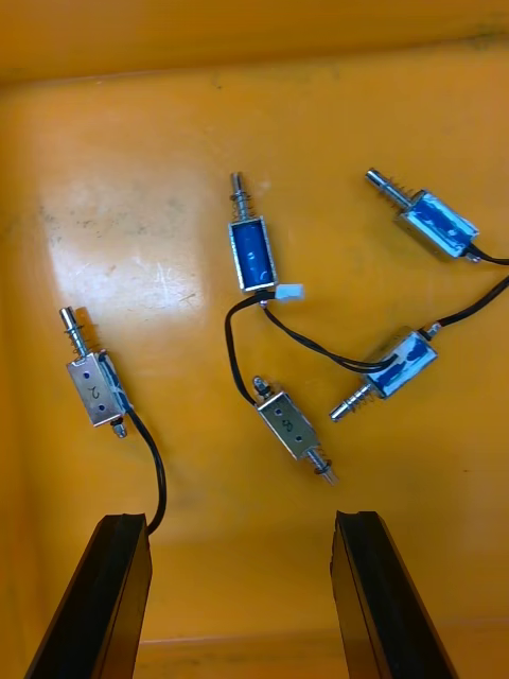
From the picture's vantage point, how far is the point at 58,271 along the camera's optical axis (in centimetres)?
18.9

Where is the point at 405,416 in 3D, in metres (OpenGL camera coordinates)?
(0.074, -0.040, -0.192)

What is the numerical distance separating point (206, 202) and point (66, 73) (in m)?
0.083

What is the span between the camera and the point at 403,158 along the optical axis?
18.3cm

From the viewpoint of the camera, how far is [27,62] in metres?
0.174

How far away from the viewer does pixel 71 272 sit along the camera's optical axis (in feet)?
0.621

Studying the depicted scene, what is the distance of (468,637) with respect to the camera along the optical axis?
0.641 ft

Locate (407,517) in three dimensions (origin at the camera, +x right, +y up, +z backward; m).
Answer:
(0.077, -0.089, -0.195)

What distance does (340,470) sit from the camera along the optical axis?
194mm

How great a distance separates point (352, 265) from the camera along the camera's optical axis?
18.7 centimetres

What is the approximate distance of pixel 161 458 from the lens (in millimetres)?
195

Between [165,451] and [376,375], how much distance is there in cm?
10.2

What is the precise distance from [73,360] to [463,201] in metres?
0.191

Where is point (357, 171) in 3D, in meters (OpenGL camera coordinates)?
(0.050, 0.070, -0.184)

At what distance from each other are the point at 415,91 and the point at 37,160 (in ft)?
0.560

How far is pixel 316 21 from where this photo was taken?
0.545 ft

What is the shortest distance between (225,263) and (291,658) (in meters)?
0.186

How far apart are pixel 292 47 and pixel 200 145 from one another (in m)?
0.056
